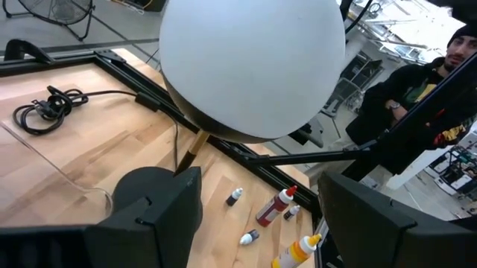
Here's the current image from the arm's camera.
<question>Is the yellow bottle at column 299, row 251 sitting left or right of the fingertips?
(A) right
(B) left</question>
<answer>(A) right</answer>
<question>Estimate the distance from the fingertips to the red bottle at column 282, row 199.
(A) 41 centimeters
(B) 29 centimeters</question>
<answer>(A) 41 centimeters</answer>
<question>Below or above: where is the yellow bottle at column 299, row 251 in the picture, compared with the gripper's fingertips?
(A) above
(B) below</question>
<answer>(B) below</answer>
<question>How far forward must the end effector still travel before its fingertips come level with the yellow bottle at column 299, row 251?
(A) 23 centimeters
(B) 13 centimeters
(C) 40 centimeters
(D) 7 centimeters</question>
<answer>(A) 23 centimeters</answer>
